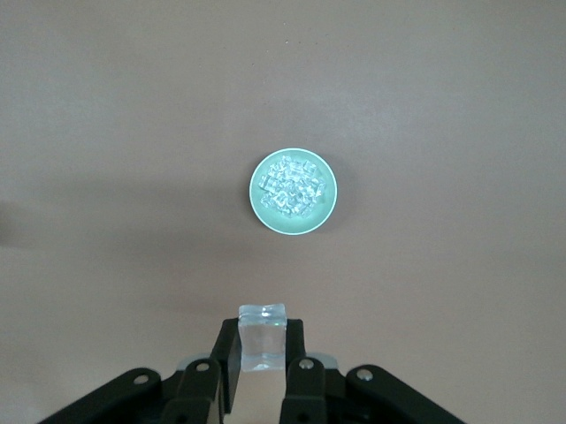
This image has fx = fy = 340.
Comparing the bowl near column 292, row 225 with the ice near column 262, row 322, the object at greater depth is the bowl.
